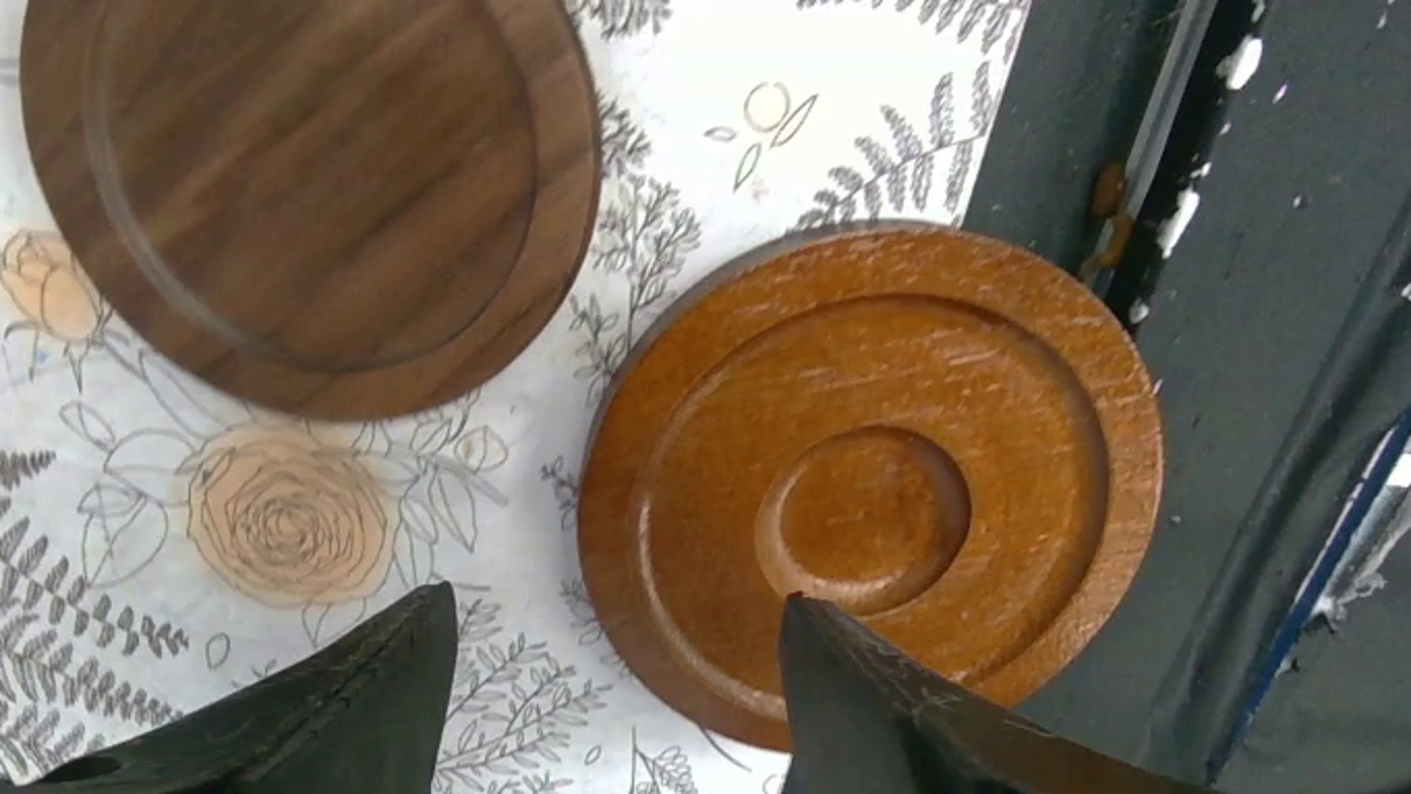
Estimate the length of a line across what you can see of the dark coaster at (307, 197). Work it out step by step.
True span ≈ 8.8 cm
Edges: (52, 211), (595, 211)
Apparent span = 595 − 52 = 543 px
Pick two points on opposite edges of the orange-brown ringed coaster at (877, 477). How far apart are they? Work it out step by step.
True span ≈ 10.7 cm
Edges: (578, 535), (1158, 424)
Apparent span = √((1158 − 578)² + (535 − 424)²) = 591 px
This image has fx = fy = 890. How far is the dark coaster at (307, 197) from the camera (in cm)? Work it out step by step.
Distance = focal length × true span ÷ apparent span = 890 × 8.8 ÷ 543 = 14.4 cm
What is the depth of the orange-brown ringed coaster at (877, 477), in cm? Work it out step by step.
Distance = focal length × true span ÷ apparent span = 890 × 10.7 ÷ 591 = 16.1 cm
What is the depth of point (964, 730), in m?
0.087
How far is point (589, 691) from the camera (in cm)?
19.5
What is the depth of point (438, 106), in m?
0.139
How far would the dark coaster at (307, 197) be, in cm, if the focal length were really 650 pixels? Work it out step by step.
Distance = focal length × true span ÷ apparent span = 650 × 8.8 ÷ 543 = 10.5 cm
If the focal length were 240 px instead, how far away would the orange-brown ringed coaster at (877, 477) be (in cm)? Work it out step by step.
Distance = focal length × true span ÷ apparent span = 240 × 10.7 ÷ 591 = 4.3 cm
